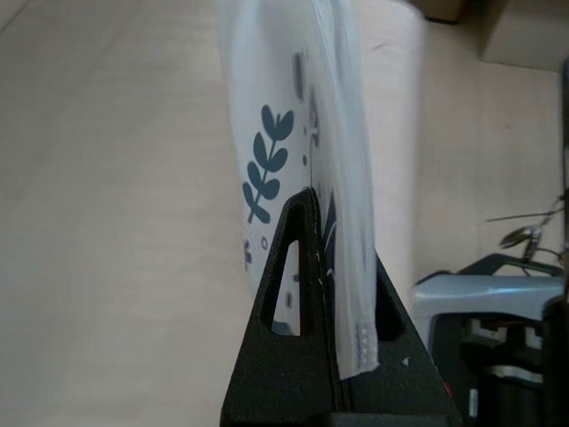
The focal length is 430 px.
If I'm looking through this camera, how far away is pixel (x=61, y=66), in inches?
About 13.4 inches from the camera.
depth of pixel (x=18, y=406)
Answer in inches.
That's 8.1 inches.
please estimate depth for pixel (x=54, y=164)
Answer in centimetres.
About 28.8 centimetres from the camera.
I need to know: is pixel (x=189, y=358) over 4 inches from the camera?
yep
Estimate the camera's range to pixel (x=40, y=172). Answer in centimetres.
28.4 centimetres.
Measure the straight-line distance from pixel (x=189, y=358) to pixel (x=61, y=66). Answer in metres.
Around 0.260 metres, point to point.
